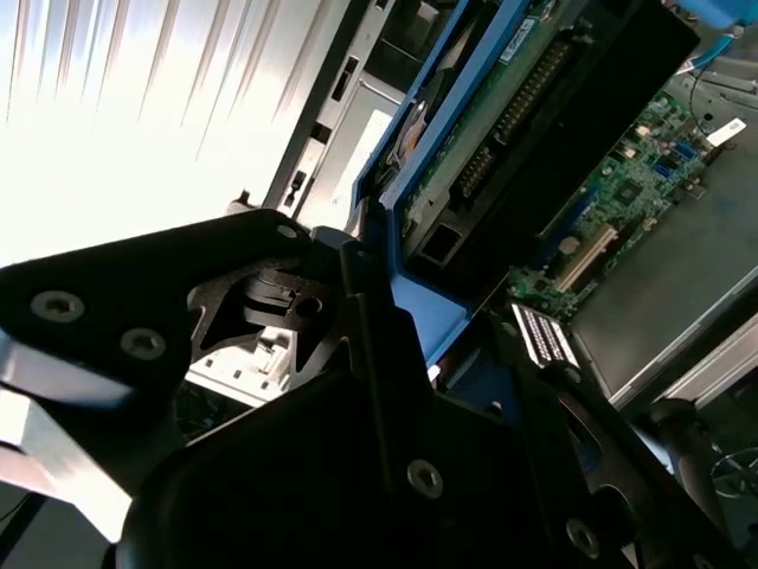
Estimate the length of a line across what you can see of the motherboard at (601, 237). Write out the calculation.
Real span ~ 23.4 cm
Endpoints: (541, 310), (696, 123)
Span in pixels = sqrt((696 - 541)**2 + (310 - 123)**2) = 243 px
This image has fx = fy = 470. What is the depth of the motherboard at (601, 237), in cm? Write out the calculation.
Depth = focal length * real span / span in pixels = 470 * 23.4 / 243 = 45.3 cm
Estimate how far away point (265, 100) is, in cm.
44.8
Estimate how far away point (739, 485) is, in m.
1.743
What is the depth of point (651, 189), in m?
0.459
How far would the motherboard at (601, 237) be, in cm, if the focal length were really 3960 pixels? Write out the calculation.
Depth = focal length * real span / span in pixels = 3960 * 23.4 / 243 = 381.3 cm
